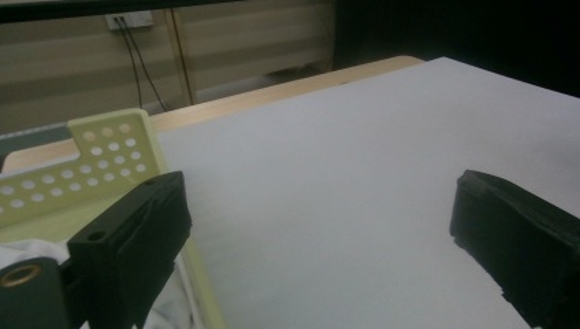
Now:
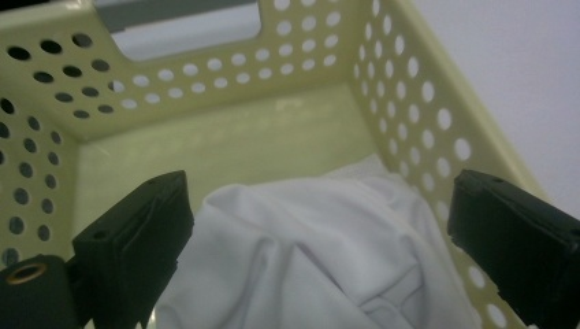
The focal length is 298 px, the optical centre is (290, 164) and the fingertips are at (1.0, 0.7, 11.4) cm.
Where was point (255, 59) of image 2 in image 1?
[80, 173]
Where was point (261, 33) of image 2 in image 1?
[81, 155]
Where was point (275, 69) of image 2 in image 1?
[99, 178]
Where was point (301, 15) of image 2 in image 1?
[106, 142]
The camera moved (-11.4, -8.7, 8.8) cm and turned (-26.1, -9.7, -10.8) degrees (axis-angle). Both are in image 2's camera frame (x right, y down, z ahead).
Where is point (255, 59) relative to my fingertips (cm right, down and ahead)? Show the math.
Match in image 1: (80, 173)
Lens distortion: small
Corrected for the turn = (80, 173) rotated by (26.1, 9.7, 10.8) degrees = (143, -2)
Disparity in x = 143 - 255 = -112 px
Pixels from centre = 143 - 290 = -147 px
Depth = (focal length × move right - pixels from centre × move ahead) / disparity = (298 × (-11.4) - (-147) × 8.8) / (-112) = (-3397.2 - (-1293.6)) / (-112) = -2103.6 / (-112) = 18.8 cm
Right of the camera = (x - centre x) × depth / focal length = (255 - 290) × 18.8 / 298 = -2.2 cm
Down from the camera = (y - centre y) × depth / focal length = (59 - 164) × 18.8 / 298 = -6.6 cm
From the fingertips = (right, down, depth) - fingertips = (-2.2, -6.6, 18.8) - (1.0, 0.7, 11.4) = (-3.2, -7.3, 7.4) cm
Would closing now pinch that exact spot? no
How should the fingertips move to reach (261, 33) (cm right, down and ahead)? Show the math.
Match in image 1: (81, 155)
Lens distortion: small
Corrected for the turn = (81, 155) rotated by (26.1, 9.7, 10.8) degrees = (143, -23)
Disparity in x = 143 - 261 = -118 px
Pixels from centre = 143 - 290 = -147 px
Depth = (focal length × move right - pixels from centre × move ahead) / disparity = (298 × (-11.4) - (-147) × 8.8) / (-118) = (-3397.2 - (-1293.6)) / (-118) = -2103.6 / (-118) = 17.8 cm
Right of the camera = (x - centre x) × depth / focal length = (261 - 290) × 17.8 / 298 = -1.7 cm
Down from the camera = (y - centre y) × depth / focal length = (33 - 164) × 17.8 / 298 = -7.8 cm
From the fingertips = (right, down, depth) - fingertips = (-1.7, -7.8, 17.8) - (1.0, 0.7, 11.4) = (-2.7, -8.5, 6.4) cm
Would closing now pinch that exact spot? no
